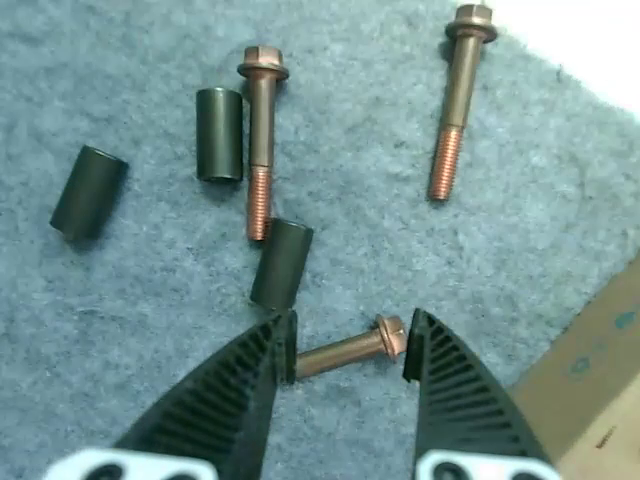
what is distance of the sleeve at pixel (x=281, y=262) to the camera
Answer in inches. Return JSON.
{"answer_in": 6.7}
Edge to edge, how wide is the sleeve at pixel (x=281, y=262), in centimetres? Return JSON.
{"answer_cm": 1.6}
